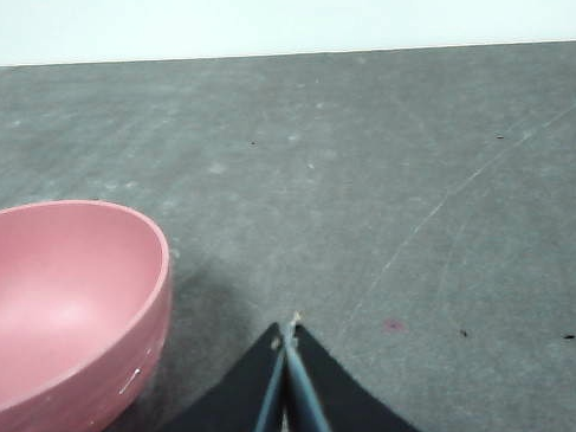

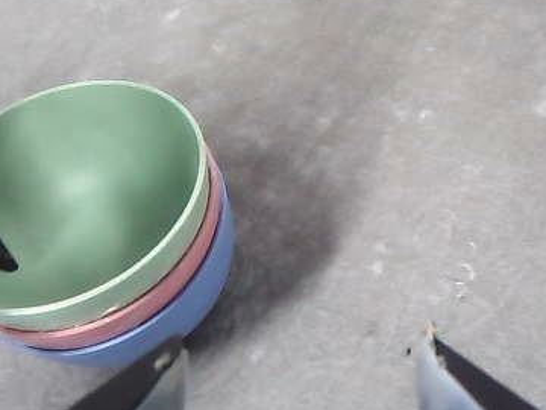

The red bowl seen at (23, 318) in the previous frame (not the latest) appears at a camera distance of 11.7 inches.
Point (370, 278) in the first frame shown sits 13.1 inches from the camera.
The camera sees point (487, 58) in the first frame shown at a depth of 26.3 inches.
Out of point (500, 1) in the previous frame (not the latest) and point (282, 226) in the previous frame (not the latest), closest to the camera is point (282, 226) in the previous frame (not the latest).
